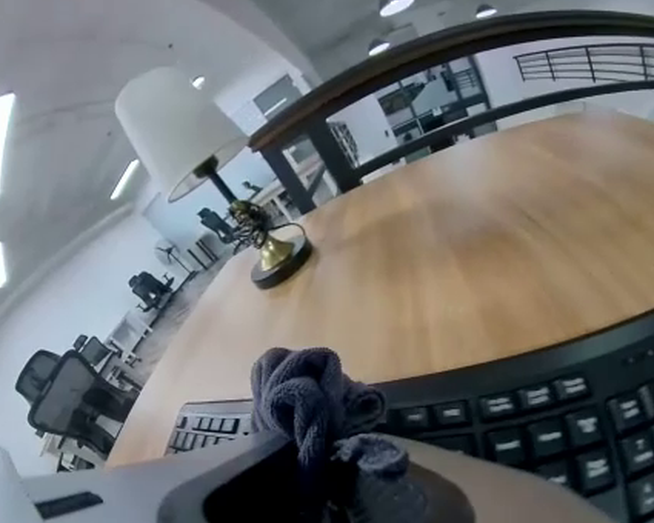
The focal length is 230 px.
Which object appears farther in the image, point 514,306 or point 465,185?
point 465,185

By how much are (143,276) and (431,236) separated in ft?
19.191

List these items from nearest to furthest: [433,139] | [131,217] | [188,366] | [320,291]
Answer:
[320,291], [188,366], [433,139], [131,217]

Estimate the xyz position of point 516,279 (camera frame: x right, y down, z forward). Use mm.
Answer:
(149, 7, 155)

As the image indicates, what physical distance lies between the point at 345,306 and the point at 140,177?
6.358 metres

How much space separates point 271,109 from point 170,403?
512.8 cm

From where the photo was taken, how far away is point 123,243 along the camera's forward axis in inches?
172.62

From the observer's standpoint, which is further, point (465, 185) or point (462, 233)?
point (465, 185)

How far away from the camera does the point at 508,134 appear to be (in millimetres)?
397

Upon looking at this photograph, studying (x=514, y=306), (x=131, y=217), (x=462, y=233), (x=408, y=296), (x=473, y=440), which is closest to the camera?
(x=473, y=440)

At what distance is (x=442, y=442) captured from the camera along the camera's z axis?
0.268 feet

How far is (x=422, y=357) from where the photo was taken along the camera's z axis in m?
0.148

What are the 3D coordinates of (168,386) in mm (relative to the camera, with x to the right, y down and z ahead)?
(-281, 206, 316)

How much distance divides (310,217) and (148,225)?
634.2 centimetres

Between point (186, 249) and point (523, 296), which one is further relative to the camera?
point (186, 249)

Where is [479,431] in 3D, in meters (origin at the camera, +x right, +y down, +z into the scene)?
(0.073, 0.075, 0.077)

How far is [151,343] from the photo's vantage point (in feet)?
11.993

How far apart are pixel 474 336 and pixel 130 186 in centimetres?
675.3

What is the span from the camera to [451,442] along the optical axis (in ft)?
0.261

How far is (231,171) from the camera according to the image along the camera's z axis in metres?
4.685

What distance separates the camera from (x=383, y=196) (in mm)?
441

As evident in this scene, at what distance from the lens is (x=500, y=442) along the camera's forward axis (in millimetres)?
69

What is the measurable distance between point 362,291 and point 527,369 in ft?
0.565
